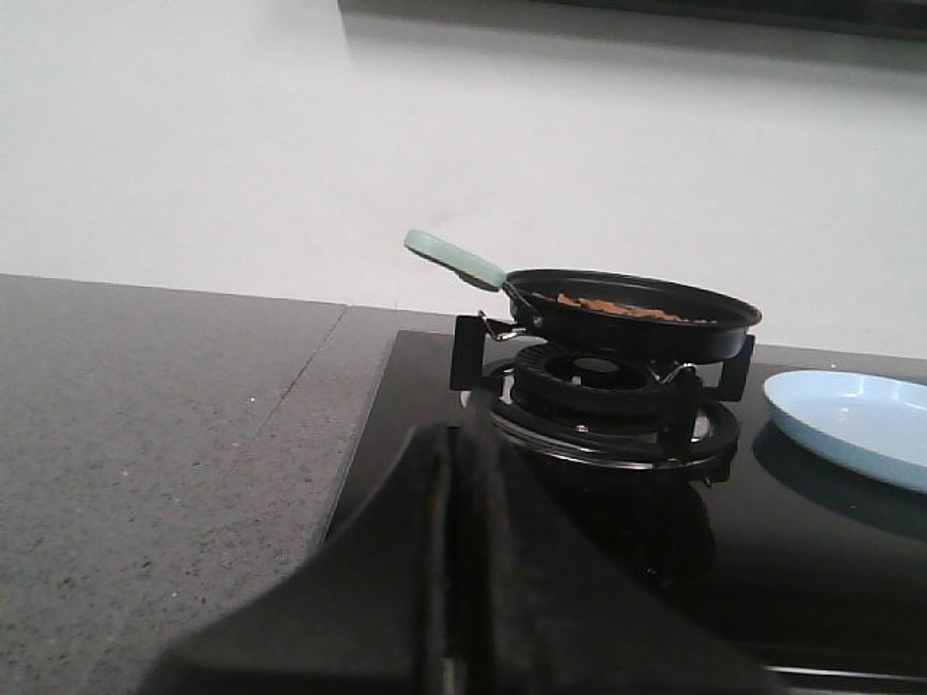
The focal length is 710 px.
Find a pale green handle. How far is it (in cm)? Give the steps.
Pixel: (454, 258)
Endpoints: (405, 236), (503, 284)
Span in pixels = sqrt((503 - 405)^2 + (284 - 236)^2) = 109 px
Real span ≈ 6.5 cm
Depth = focal length * real span / span in pixels = 710 * 6.5 / 109 = 42.3 cm
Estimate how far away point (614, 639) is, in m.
0.06
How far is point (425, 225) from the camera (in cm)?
73.4
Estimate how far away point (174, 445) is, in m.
0.40
